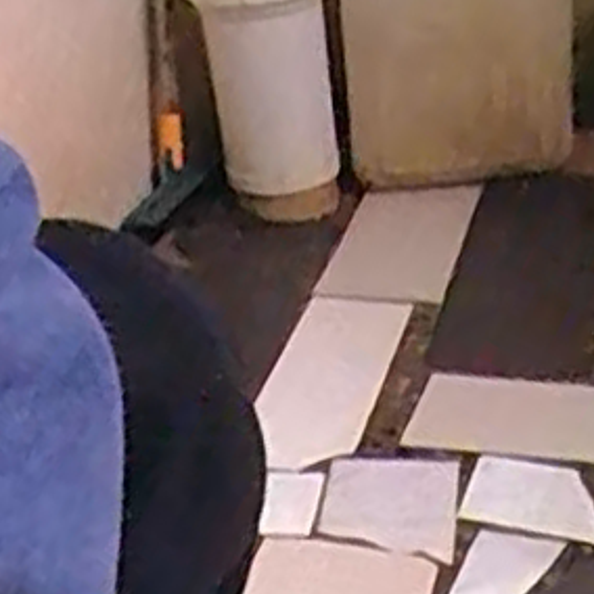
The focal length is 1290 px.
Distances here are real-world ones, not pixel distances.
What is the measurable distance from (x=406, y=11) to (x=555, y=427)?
43.1cm

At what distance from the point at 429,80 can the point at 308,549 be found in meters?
0.516

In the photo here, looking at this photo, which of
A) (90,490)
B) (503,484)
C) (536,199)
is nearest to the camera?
(90,490)

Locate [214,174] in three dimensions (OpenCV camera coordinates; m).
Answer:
(-0.081, -0.119, 1.289)

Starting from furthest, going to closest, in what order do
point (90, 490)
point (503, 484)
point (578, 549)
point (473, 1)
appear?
point (473, 1) → point (503, 484) → point (578, 549) → point (90, 490)

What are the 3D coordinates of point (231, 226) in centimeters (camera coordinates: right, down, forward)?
(-6.5, -6.8, 128.4)

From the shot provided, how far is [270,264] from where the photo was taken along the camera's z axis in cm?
127.6

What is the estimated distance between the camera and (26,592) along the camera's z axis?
26.9cm

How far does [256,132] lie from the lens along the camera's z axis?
1271mm

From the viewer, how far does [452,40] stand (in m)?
1.218

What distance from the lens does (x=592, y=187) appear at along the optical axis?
4.300 feet

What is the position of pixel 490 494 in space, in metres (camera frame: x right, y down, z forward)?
(0.142, 0.145, 0.937)

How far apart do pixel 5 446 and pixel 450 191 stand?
1100mm

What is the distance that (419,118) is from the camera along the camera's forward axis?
123.9 cm

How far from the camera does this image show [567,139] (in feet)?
4.284

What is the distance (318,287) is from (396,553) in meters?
0.398

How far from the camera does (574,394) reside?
1014 millimetres

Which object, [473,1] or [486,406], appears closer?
[486,406]

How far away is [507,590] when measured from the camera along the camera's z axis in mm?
814

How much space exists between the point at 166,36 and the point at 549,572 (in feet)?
2.181

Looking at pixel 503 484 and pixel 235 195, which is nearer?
pixel 503 484

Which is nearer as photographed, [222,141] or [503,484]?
[503,484]

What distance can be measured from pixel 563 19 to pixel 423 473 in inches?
20.99
